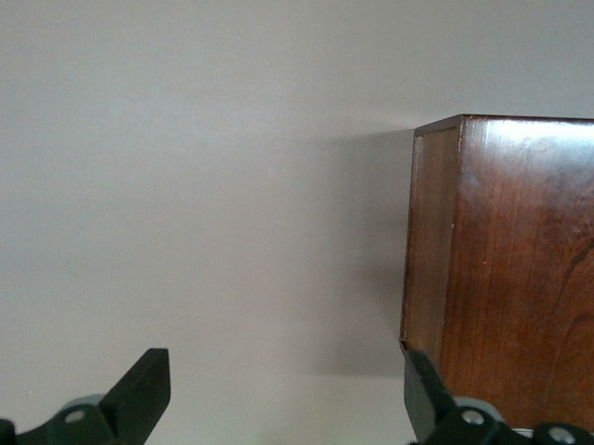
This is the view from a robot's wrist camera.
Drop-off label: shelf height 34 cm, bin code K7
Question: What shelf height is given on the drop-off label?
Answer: The shelf height given is 34 cm.

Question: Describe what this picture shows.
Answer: A glossy reddish-brown wooden piece stands on the right against a pale wall, with two black gripper fingers reaching in from the bottom corners.

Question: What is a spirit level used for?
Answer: A spirit level is used to check whether a surface is perfectly horizontal or vertical.

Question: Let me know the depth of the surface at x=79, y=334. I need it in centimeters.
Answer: 68.9 centimeters

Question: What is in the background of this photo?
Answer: The background is a plain, pale wall.

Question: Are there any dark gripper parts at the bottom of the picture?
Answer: Yes, there are.

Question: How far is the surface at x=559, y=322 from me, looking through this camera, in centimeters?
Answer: 41.7 centimeters

